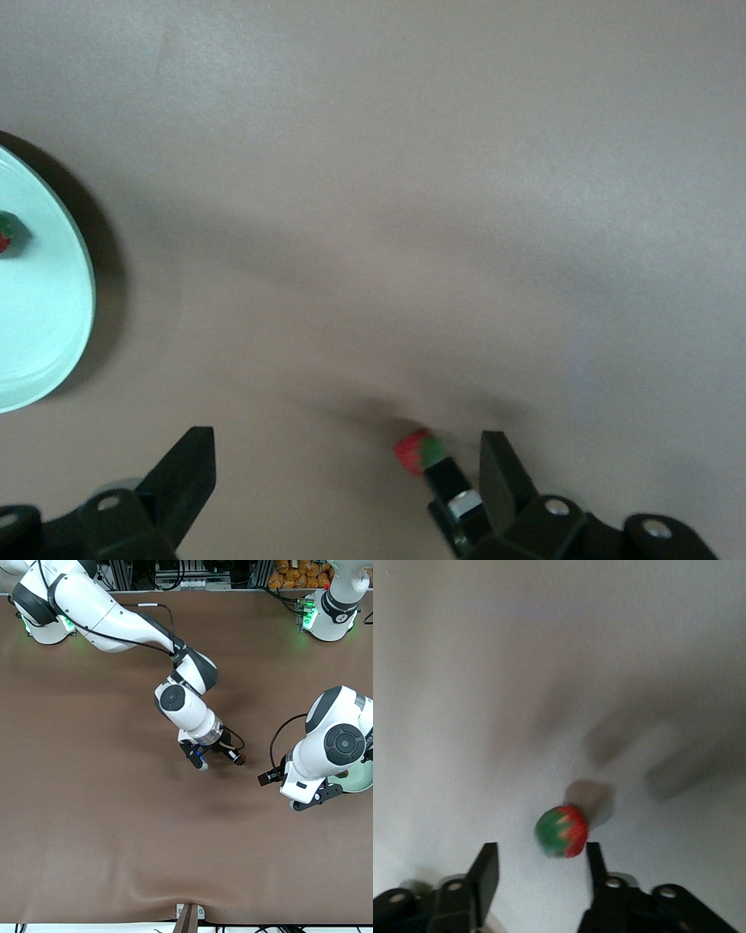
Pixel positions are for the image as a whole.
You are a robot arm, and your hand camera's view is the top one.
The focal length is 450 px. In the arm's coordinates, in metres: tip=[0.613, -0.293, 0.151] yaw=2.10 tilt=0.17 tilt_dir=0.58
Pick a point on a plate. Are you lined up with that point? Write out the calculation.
Plate: pixel (47, 316)
Going straight down, the gripper lands at: (360, 318)
Offset right in the image ≈ -0.214 m
Offset up in the image ≈ 0.007 m
Image right, in the arm's axes = (cos(yaw), sin(yaw)) = (cos(2.10), sin(2.10)) = (-0.505, 0.863)
Image up, in the arm's axes = (-sin(yaw), cos(yaw)) = (-0.863, -0.505)
Move = offset right × image right + offset up × image up = -0.214 × (-0.505, 0.863) + 0.007 × (-0.863, -0.505) = (0.102, -0.188) m
Target = tip + move = (0.613, -0.293) + (0.102, -0.188) = (0.715, -0.481) m
Distance to move = √(0.102² + (-0.188)²) = 0.214 m
Lined up (within 0.02 m)? 0.214 ≥ 0.02, so no
